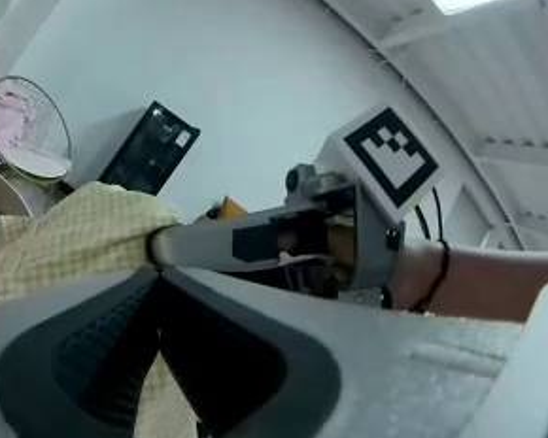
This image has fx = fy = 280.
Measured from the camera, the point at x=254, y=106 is 2.334 metres away.
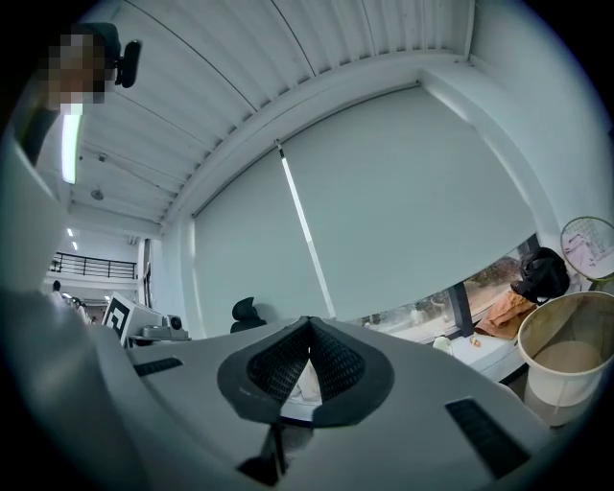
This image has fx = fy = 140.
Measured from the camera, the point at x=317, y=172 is 1.143 metres away.
